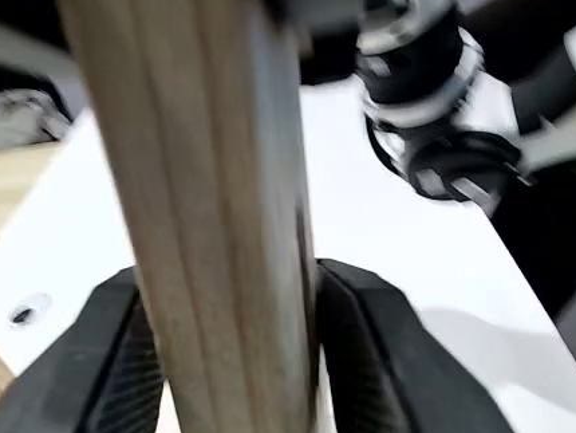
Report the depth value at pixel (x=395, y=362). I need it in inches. The depth is 2.4in.
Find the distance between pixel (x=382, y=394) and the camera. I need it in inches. It's 2.3in away.
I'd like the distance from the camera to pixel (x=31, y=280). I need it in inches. 20.0in.
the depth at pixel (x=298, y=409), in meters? Somewhere near 0.067m.
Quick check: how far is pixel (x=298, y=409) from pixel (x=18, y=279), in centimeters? 57.8cm or so.
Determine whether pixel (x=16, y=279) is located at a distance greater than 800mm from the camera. No.
